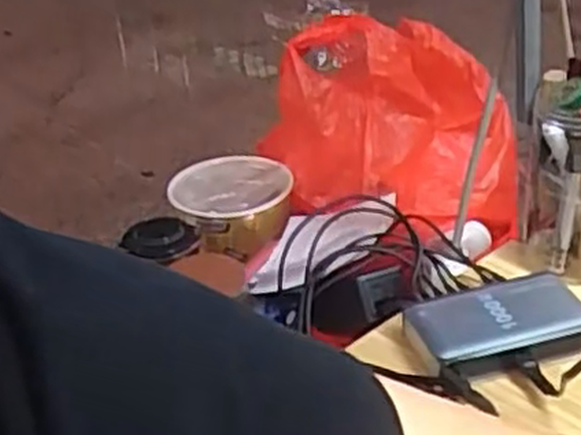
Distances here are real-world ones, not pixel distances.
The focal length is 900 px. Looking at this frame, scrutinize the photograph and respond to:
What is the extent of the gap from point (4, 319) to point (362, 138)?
34.33 inches

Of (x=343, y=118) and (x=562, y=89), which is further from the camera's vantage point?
(x=343, y=118)

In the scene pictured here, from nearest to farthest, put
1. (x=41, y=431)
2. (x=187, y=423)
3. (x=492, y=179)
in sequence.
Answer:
(x=41, y=431)
(x=187, y=423)
(x=492, y=179)

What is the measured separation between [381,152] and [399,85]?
0.086 m

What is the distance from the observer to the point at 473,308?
0.681 m

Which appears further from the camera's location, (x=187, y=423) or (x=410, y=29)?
(x=410, y=29)

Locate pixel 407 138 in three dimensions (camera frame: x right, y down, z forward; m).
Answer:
(0.141, -0.095, 1.078)

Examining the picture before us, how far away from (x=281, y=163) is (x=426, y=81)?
0.202 meters

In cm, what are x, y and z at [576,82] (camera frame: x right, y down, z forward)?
(22.4, -10.6, 70.1)

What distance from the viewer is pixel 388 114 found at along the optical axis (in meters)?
1.059

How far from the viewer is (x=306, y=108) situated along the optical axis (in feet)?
3.480

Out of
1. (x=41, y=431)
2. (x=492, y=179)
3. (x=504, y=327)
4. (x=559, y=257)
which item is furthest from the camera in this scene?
(x=492, y=179)

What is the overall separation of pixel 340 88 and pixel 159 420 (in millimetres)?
879

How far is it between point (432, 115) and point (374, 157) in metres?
0.094

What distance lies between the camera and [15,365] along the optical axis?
0.192 meters

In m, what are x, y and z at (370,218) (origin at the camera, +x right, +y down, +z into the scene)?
(0.085, 0.001, 0.956)

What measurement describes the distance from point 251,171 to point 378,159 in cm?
16.9

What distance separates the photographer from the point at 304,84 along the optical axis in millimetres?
1057

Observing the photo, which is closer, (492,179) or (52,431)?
(52,431)

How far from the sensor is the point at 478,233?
0.971 metres

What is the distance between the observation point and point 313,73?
1.066m

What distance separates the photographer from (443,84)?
3.449ft

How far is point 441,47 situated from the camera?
3.343 feet
